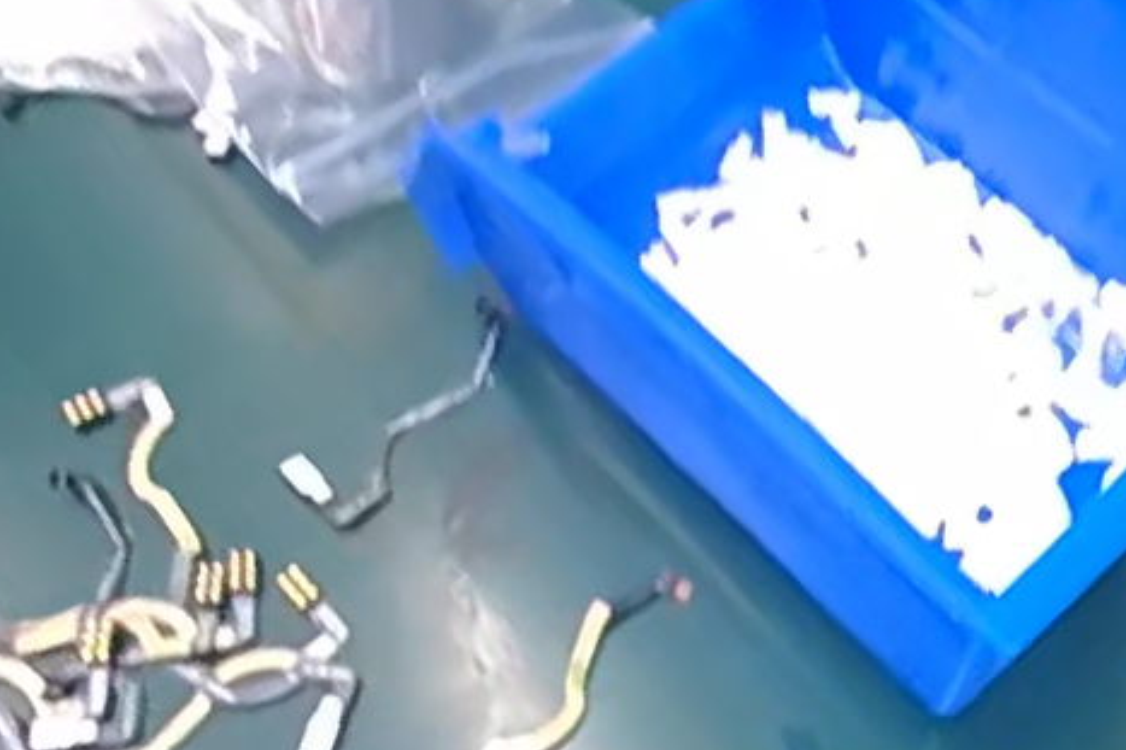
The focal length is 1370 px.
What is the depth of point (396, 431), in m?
0.263
